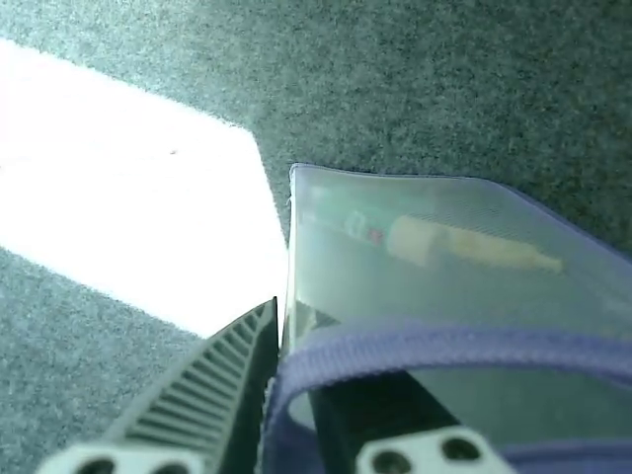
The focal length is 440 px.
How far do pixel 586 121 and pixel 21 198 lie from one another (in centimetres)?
37.0

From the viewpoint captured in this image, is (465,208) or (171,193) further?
(171,193)

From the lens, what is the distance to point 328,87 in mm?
295

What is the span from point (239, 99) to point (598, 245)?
241 mm

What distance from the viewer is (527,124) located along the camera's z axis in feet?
0.947

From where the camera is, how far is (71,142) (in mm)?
296

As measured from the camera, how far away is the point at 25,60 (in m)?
0.303

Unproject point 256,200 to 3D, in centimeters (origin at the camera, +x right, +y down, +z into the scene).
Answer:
(-3.8, -2.4, 28.8)

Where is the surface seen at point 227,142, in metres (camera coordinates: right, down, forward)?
(-0.057, -0.062, 0.293)

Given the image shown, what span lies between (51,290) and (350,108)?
0.225 metres

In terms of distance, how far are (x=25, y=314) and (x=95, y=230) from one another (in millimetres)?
69

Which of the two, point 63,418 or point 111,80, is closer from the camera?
point 63,418

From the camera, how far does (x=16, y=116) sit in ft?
0.981

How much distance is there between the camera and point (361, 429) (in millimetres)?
82

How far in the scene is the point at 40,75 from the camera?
0.302 meters

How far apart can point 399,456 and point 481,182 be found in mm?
243

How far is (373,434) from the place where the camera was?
80 millimetres

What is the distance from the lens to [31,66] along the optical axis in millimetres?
302

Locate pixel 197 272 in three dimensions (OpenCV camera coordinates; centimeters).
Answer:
(-7.5, 2.2, 28.4)

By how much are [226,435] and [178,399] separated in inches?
0.58
